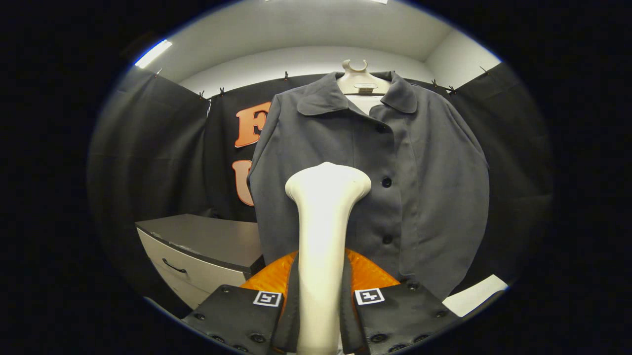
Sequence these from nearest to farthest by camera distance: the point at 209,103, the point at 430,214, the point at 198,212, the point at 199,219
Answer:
the point at 430,214, the point at 199,219, the point at 198,212, the point at 209,103

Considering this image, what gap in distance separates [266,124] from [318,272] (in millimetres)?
278

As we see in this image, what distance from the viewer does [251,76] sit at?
123.3 cm

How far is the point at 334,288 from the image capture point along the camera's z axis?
0.290 feet

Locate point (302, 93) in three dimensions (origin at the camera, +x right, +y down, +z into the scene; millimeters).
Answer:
(-35, -212, 281)

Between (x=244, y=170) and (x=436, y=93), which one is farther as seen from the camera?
(x=244, y=170)

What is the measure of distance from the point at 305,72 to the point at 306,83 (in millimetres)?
456

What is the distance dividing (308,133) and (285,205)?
0.138 m

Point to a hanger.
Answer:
(359, 79)

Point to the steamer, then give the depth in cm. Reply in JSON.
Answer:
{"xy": [324, 231], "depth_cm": 12.1}

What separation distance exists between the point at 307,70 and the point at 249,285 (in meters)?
1.788

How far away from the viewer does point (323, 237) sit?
0.387 feet

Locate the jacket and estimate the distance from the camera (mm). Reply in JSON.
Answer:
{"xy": [419, 188], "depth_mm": 222}

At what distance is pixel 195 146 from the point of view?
897 mm

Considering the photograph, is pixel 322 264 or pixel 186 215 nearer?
pixel 322 264

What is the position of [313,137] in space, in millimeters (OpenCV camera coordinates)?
(-10, -87, 253)

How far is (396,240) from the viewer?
0.214 meters

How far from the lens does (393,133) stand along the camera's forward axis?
0.226 meters

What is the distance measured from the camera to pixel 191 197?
2.721 feet

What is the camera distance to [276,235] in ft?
0.742
